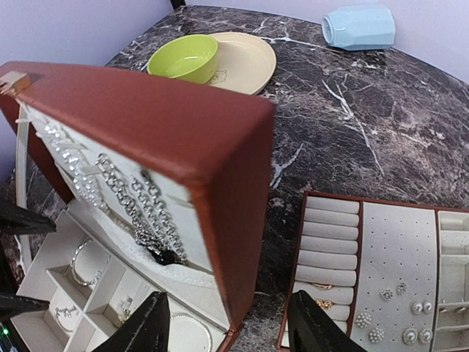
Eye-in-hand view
Question: What is the forward (approach-axis) distance from the jaw tips to the beige plate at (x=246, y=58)? (Unit: inches) Round it. Tell me briefly.
Answer: Looks like 14 inches.

Question: How much more forward travel do the fingers need to be level with the green bowl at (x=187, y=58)? (Unit: inches) Round it. Tell me briefly.
Answer: About 15 inches along the axis.

Question: From the gripper's perspective, how far above or below its aim is the case at (x=194, y=141)? (Unit: inches) Round it. Answer in a sentence.
Answer: Jog 3 inches up.

Question: Would lining up on the beige plate mean heading right? Write 1 for yes and 0 for no.
Answer: 1

Question: lateral offset of the green bowl from the end effector's fingertips. (Unit: inches) Round it. Tell me briefly.
Answer: Probably 3 inches to the left.

Question: How far up or down in the gripper frame must the TCP shift to be aligned with the beige plate? (Unit: inches) Round it. Answer in a sentence.
Answer: The beige plate is 4 inches up.

